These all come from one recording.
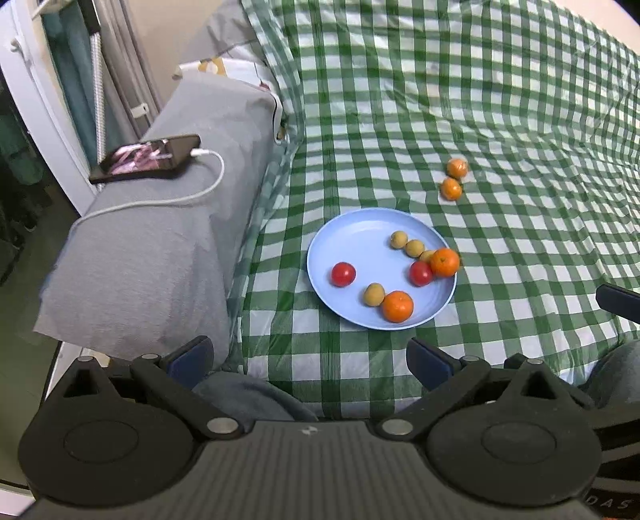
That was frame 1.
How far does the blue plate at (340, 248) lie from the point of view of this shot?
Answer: 410mm
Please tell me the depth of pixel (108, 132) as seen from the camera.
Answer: 621mm
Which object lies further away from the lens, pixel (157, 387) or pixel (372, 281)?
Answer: pixel (372, 281)
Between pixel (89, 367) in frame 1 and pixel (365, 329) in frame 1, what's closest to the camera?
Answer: pixel (89, 367) in frame 1
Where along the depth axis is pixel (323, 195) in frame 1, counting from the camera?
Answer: 482mm
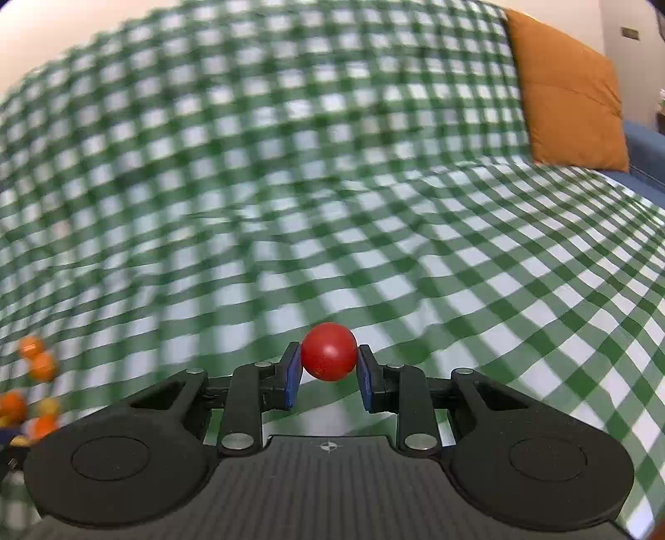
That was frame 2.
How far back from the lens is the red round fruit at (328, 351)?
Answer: 128mm
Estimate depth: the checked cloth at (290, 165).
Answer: 487mm
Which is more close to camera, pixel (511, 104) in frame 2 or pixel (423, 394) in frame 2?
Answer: pixel (423, 394) in frame 2
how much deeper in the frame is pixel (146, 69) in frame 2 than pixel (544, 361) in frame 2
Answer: 150mm
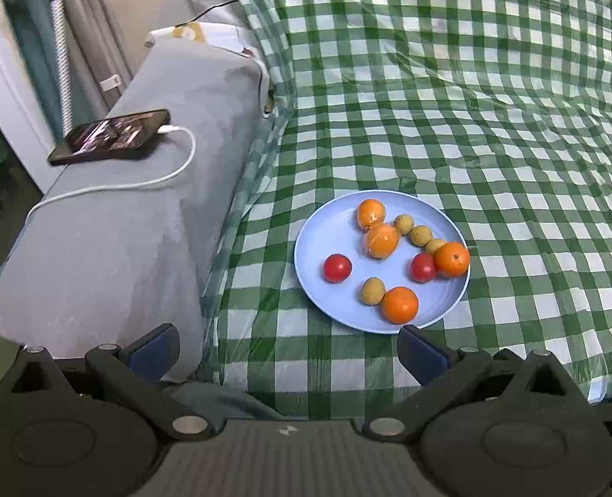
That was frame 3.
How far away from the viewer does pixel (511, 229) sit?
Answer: 391mm
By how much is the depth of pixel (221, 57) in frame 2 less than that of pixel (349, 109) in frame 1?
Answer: 217mm
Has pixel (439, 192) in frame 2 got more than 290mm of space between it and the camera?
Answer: yes
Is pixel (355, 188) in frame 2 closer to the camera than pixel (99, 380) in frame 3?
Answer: no
